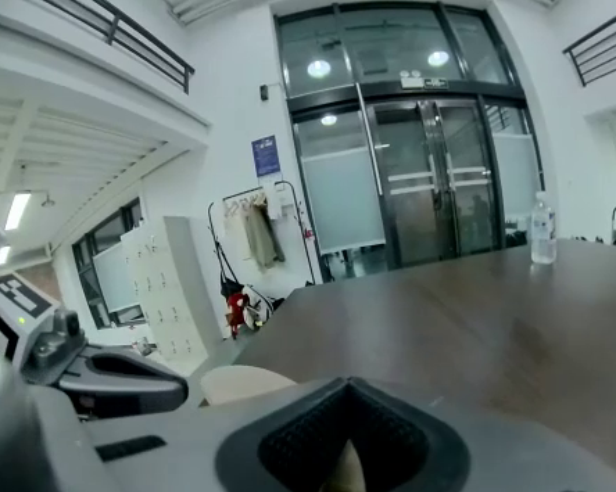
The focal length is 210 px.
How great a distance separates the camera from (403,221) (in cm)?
247.0

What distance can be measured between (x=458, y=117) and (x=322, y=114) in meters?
1.772

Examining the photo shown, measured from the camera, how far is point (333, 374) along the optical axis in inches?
8.41

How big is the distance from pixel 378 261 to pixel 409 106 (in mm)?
2085

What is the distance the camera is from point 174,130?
6.771ft

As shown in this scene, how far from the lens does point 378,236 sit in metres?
2.577

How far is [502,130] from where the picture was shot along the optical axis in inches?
78.93

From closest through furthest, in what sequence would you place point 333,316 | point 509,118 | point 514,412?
point 514,412 < point 333,316 < point 509,118

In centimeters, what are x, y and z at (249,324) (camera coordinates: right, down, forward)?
(-66.8, 84.6, 219.5)

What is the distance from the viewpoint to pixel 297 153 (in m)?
2.672

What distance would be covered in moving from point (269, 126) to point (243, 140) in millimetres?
361

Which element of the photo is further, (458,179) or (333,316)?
(458,179)

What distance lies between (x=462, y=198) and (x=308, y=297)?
2.669 meters

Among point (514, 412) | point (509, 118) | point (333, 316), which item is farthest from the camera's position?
point (509, 118)

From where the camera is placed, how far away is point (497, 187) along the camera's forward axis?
2.029 m

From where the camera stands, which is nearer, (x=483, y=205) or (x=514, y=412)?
(x=514, y=412)

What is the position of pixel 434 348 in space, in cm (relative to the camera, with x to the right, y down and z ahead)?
(15.2, 12.3, 20.4)

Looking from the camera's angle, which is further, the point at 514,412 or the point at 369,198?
the point at 369,198

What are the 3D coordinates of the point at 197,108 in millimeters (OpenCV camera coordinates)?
(-1553, -1901, 2613)

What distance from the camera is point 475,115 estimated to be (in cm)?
207.3

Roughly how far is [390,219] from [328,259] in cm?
95.8

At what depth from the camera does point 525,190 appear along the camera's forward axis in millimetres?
1965

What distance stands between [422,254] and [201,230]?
2.912 m
